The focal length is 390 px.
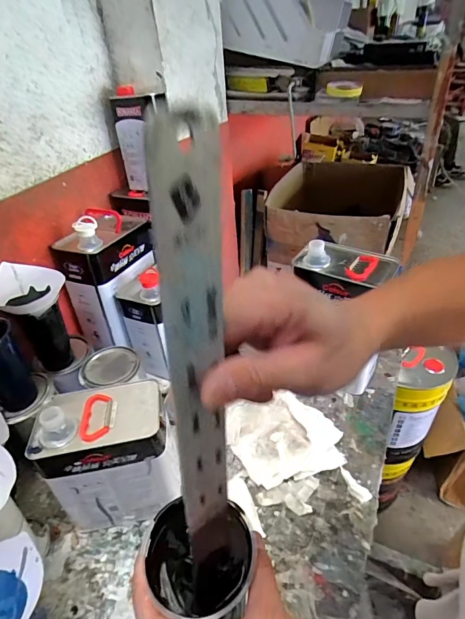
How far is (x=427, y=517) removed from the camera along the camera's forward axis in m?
1.328

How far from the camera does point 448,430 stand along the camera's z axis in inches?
47.98

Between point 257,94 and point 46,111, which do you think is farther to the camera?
point 257,94

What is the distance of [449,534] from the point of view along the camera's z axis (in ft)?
4.204

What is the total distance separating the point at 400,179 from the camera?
1.392 m

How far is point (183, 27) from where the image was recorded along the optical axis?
2.336ft

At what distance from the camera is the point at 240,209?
3.794ft

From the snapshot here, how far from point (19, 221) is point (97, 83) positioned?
1.004 feet

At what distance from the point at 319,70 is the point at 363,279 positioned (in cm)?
59.9

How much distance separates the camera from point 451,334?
1.080ft

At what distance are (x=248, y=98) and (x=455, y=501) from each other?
1.444 metres

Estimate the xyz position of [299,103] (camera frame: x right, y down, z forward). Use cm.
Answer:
(16.0, -49.3, 92.7)

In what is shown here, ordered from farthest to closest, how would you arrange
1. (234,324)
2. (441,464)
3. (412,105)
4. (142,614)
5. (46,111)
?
1. (441,464)
2. (412,105)
3. (46,111)
4. (142,614)
5. (234,324)

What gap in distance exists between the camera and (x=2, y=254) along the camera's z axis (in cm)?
64.2

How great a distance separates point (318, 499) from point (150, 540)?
380mm

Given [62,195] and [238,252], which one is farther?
[238,252]

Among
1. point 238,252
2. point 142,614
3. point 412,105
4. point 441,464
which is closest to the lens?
point 142,614

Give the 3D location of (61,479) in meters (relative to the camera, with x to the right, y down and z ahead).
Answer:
(-0.224, 0.223, 0.506)

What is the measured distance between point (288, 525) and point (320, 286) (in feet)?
1.237

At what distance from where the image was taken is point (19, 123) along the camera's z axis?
24.09 inches

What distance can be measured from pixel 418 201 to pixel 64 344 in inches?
33.14

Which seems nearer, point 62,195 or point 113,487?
point 113,487

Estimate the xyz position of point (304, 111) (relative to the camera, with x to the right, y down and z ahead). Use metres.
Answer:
(0.178, -0.488, 0.955)
